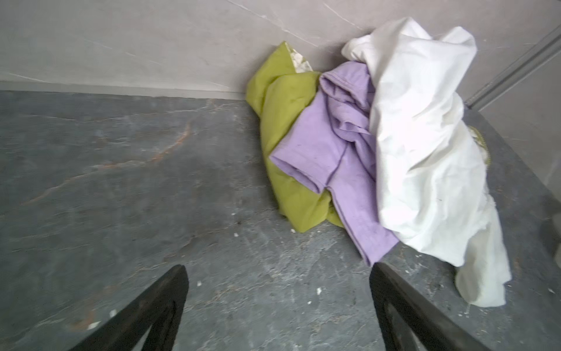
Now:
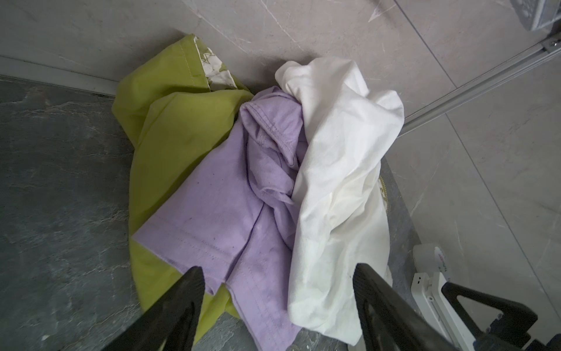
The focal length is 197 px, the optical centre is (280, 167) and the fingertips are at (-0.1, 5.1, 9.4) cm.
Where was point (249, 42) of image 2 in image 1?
[319, 37]
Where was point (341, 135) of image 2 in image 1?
[405, 72]
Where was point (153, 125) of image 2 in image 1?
[270, 98]
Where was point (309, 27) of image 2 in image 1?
[364, 7]
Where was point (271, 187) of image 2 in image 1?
[350, 121]
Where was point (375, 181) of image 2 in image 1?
[458, 120]
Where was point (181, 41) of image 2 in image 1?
[278, 47]
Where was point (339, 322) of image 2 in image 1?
[435, 241]
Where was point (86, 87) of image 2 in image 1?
[227, 98]
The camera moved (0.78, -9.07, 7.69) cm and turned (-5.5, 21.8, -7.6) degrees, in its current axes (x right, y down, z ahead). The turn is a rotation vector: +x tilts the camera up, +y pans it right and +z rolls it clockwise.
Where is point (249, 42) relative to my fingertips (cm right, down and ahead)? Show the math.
Match in image 1: (319, 37)
Lens distortion: small, but non-square pixels can throw off triangulation
Estimated depth ~ 24.5 cm
Right of the camera ~ -3.8 cm
Down from the camera ~ -14.5 cm
From the fingertips = (right, down, depth) - fingertips = (-3.8, -14.5, 24.5) - (-0.1, 5.1, 9.4) = (-3.7, -19.6, 15.1) cm
If I closed now, would that point be between the fingertips? no
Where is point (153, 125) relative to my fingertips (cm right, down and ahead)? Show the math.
Match in image 1: (270, 98)
Lens distortion: small, but non-square pixels can throw off triangulation
Estimated depth ~ 16.6 cm
Right of the camera = (x - centre x) * depth / focal length = (153 - 280) * 16.6 / 197 = -10.7 cm
Down from the camera = (y - centre y) * depth / focal length = (125 - 167) * 16.6 / 197 = -3.5 cm
From the fingertips = (right, down, depth) - fingertips = (-10.7, -3.5, 16.6) - (-0.1, 5.1, 9.4) = (-10.6, -8.6, 7.2) cm
If I closed now, would that point be between the fingertips? no
